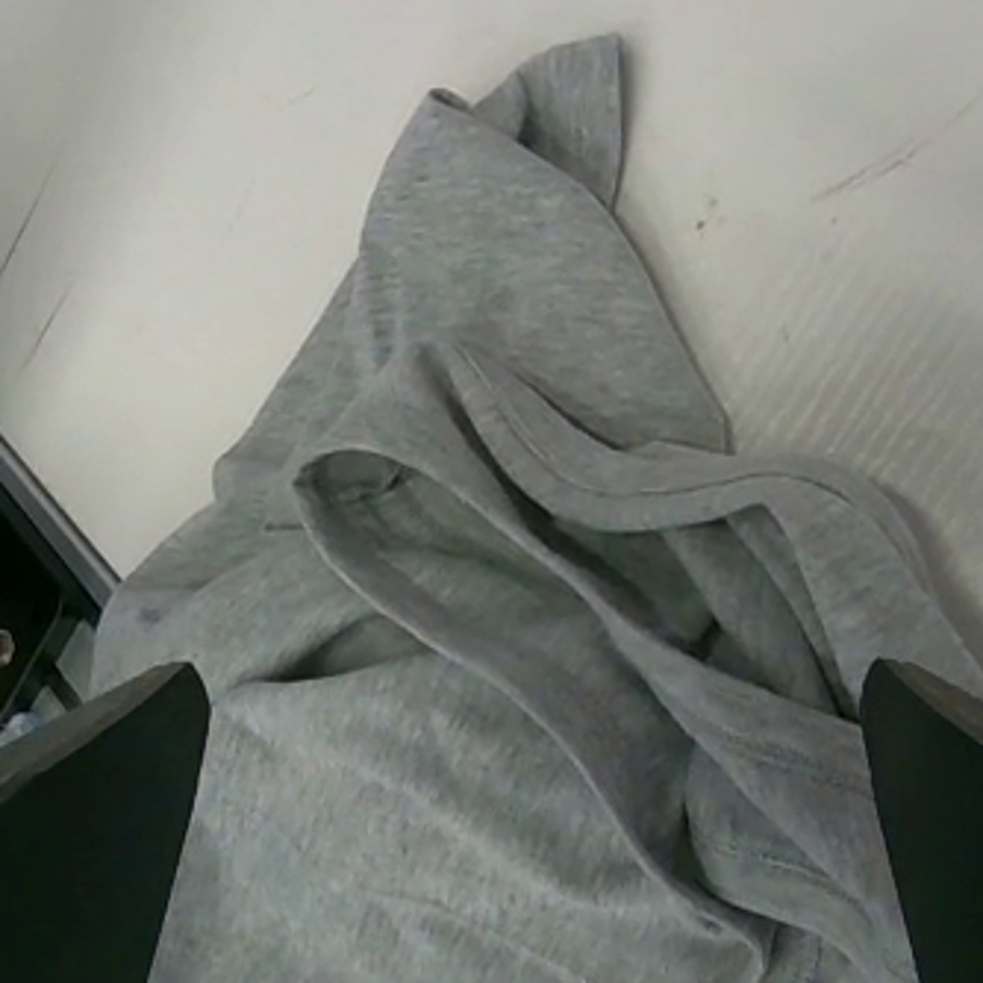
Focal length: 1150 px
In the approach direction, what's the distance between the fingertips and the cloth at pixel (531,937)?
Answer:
About 1.0 inches along the axis.
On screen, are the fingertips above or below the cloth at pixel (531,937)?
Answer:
In the shot, the fingertips are above the cloth at pixel (531,937).
